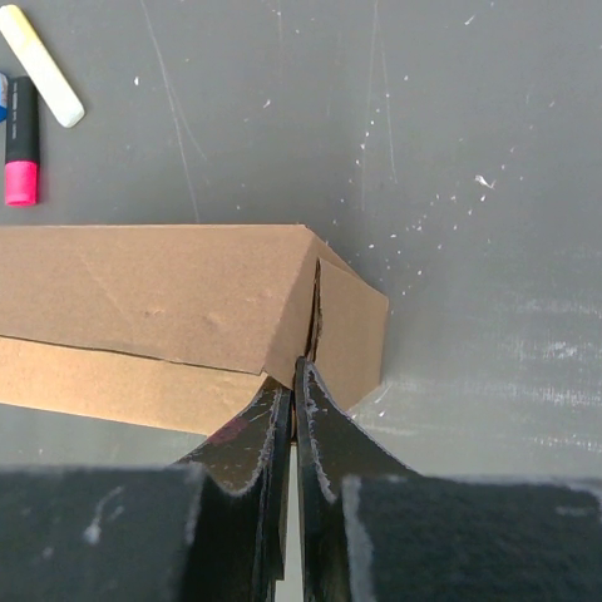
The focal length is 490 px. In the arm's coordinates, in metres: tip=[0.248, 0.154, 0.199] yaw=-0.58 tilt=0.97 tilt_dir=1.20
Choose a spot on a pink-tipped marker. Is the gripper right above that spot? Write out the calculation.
Pink-tipped marker: at (21, 172)
Where the gripper would land: (356, 358)
Error right in the image: about -0.281 m
Error up in the image: about 0.141 m
Image right, in the arm's axes = (cos(yaw), sin(yaw)) = (cos(-0.58), sin(-0.58)) = (0.836, -0.548)
Image up, in the arm's axes = (-sin(yaw), cos(yaw)) = (0.548, 0.836)
Move = error right * image right + error up * image up = -0.281 * (0.836, -0.548) + 0.141 * (0.548, 0.836) = (-0.158, 0.272) m
New position = tip + move = (0.248, 0.154) + (-0.158, 0.272) = (0.090, 0.426) m
Distance to move = sqrt((-0.158)^2 + 0.272^2) = 0.315 m
Lined up (within 0.02 m)? 0.315 >= 0.02, so no
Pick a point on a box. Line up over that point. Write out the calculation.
Box: at (138, 325)
Where the gripper would land: (356, 358)
Error right in the image: about -0.051 m
Error up in the image: about 0.014 m
Image right, in the arm's axes = (cos(yaw), sin(yaw)) = (cos(-0.58), sin(-0.58)) = (0.836, -0.548)
Image up, in the arm's axes = (-sin(yaw), cos(yaw)) = (0.548, 0.836)
Move = error right * image right + error up * image up = -0.051 * (0.836, -0.548) + 0.014 * (0.548, 0.836) = (-0.035, 0.040) m
New position = tip + move = (0.248, 0.154) + (-0.035, 0.040) = (0.213, 0.194) m
Distance to move = sqrt((-0.035)^2 + 0.040^2) = 0.053 m
Lined up to begin with (within 0.02 m)? 0.053 >= 0.02, so no
